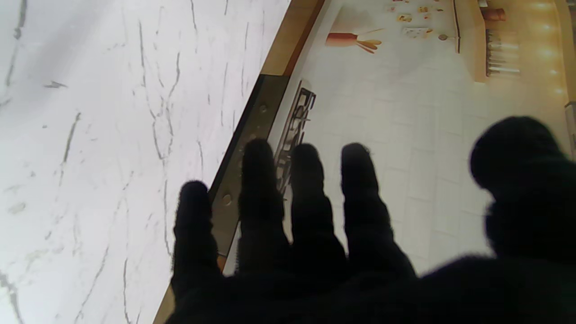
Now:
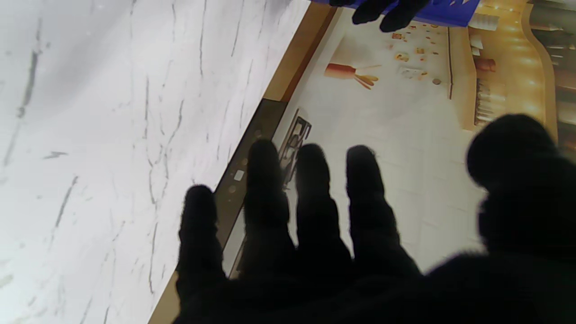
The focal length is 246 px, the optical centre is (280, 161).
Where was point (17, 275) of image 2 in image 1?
[31, 203]
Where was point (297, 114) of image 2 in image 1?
[300, 86]
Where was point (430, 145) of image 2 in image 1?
[440, 102]
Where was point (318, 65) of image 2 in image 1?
[318, 36]
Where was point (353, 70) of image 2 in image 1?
[355, 36]
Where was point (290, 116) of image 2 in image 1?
[294, 89]
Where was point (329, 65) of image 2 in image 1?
[330, 35]
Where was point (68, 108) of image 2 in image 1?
[63, 37]
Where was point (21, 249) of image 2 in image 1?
[32, 176]
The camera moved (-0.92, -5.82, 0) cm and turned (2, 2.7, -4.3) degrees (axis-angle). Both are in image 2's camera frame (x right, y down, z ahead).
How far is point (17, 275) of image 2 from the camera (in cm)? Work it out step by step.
Match in image 1: (31, 203)
Lens distortion: too large to triangulate
Depth ≈ 17.0 cm
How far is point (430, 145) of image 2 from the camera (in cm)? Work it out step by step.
Match in image 1: (440, 102)
Lens distortion: small
Corrected for the turn = (440, 102) rotated by (-2, -2.7, 4.3) degrees = (426, 124)
Parallax in y = 124 − 145 = -21 px
Pixels from centre = 124 − 161 = -37 px
Depth = (focal length × move down − pixels from centre × move ahead) / parallax = (246 × (-5.82) − (-37) × 0) / (-21) = (-1431.72 − 0) / (-21) = -1431.72 / (-21) = 68.2 cm
